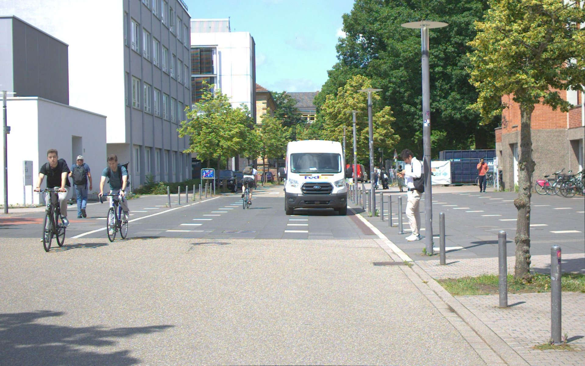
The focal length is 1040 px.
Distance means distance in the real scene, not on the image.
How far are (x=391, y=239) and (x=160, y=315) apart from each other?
11.2 metres

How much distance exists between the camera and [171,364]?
790cm

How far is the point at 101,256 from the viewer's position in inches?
670

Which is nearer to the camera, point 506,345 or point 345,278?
point 506,345

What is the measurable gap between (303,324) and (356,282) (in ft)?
12.0

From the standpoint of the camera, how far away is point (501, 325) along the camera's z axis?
31.9 ft

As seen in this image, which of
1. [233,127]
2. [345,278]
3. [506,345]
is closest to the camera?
[506,345]

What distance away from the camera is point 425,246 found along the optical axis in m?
19.0

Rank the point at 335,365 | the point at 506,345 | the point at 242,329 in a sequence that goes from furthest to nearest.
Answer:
the point at 242,329 → the point at 506,345 → the point at 335,365

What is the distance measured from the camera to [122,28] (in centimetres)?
6207

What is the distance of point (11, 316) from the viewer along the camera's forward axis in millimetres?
10323

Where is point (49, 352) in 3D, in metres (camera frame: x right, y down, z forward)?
(-1.94, 1.39, 8.41)

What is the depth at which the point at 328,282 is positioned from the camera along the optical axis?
44.5ft

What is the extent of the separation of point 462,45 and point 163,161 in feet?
80.4

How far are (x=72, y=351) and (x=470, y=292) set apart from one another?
18.4 ft

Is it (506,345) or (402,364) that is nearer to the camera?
(402,364)

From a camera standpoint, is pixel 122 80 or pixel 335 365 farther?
pixel 122 80

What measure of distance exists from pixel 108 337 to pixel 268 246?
1028 cm

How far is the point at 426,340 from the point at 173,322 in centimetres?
247

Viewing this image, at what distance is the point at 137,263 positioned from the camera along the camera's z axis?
15.8m

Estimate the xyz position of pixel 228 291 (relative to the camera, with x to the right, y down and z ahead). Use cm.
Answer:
(-75, 134, 1264)

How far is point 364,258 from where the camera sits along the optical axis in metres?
17.0

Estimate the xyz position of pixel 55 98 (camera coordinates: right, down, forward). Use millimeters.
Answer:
(-9963, -3419, 44200)
